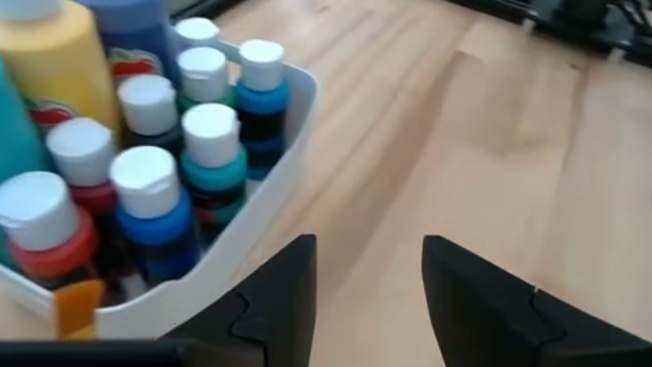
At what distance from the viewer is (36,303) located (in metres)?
0.208

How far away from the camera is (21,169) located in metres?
0.192

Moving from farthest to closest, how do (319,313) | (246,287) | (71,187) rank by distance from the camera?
(319,313) > (71,187) > (246,287)

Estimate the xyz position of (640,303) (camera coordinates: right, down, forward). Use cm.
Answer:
(21.2, 8.1, 29.3)

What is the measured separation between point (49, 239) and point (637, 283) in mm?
357

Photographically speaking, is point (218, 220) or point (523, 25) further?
point (523, 25)

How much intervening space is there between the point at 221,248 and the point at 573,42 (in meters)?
0.518

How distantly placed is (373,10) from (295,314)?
0.531 meters

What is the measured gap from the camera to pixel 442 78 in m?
0.458

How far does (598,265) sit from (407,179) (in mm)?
150

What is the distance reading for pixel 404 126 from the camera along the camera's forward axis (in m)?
0.397

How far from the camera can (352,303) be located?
27.4cm

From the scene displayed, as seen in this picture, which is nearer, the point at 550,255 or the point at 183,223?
the point at 183,223

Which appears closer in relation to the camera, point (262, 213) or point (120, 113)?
point (120, 113)

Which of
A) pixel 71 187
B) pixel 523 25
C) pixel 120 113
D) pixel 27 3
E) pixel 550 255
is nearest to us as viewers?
pixel 27 3

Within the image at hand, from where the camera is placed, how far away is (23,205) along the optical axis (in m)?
0.176

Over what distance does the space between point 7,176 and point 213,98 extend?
0.112m

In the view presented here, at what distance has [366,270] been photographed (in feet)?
0.953

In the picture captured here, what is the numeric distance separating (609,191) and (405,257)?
0.198 m

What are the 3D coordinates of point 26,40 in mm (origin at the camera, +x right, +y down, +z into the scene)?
(-129, -62, 190)

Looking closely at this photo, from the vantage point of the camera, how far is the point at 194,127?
0.217 m

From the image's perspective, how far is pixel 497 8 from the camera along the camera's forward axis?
56.5 cm

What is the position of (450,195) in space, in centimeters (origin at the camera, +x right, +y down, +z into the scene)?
(9.8, 1.0, 34.5)
